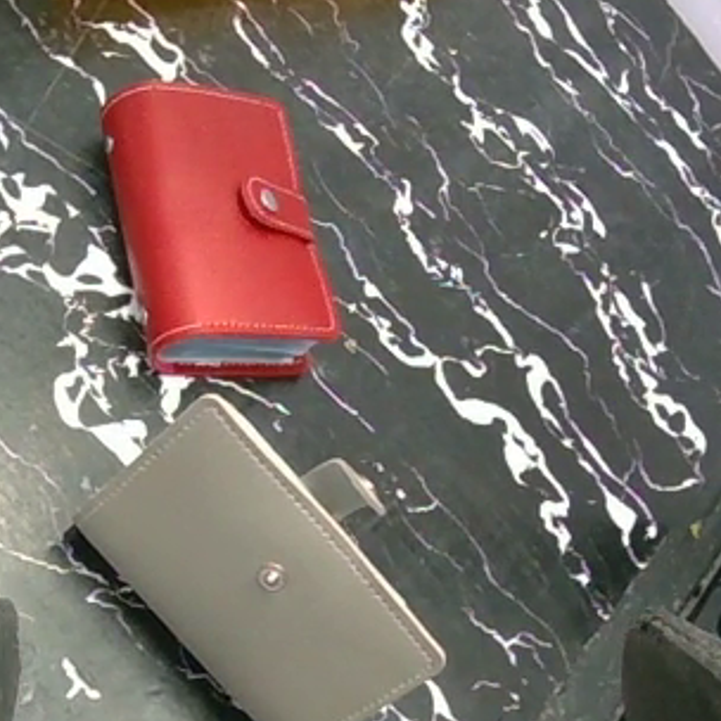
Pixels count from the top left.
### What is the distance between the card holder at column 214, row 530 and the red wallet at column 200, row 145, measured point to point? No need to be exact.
16 cm.

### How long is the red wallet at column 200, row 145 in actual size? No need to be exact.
11 cm.

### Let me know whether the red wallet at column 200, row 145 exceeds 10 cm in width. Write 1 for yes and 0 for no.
0

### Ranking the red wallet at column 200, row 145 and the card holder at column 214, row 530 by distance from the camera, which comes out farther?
The red wallet.

